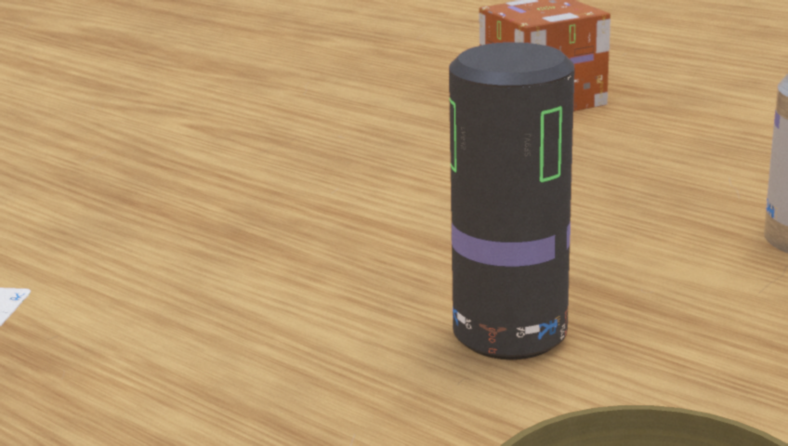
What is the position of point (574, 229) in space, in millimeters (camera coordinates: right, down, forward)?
(99, 3, 696)

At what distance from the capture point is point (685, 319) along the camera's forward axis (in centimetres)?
59.8

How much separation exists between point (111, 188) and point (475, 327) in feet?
0.997

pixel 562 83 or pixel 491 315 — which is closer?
pixel 562 83

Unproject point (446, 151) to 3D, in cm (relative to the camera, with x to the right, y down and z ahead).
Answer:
(3.4, -4.6, 81.2)

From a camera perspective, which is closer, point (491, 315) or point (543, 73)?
point (543, 73)

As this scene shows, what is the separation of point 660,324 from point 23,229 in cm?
36.2

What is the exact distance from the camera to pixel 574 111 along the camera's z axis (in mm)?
876

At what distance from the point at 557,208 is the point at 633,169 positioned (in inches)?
9.68

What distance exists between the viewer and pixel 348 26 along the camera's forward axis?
110.2 cm

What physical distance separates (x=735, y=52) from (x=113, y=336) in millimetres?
591

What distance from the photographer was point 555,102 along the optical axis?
52.1 cm

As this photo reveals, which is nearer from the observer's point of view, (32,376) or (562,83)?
(562,83)

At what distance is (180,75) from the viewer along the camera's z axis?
3.228 ft

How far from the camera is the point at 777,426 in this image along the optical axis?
1.681ft

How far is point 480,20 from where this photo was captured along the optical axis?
2.911ft

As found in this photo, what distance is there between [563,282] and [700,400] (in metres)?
0.078

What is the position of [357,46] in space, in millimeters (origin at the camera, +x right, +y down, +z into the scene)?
(-30, -145, 1042)

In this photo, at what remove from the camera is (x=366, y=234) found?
27.49 inches

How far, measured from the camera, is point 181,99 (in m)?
0.928

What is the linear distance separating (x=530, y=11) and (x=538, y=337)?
1.201 feet
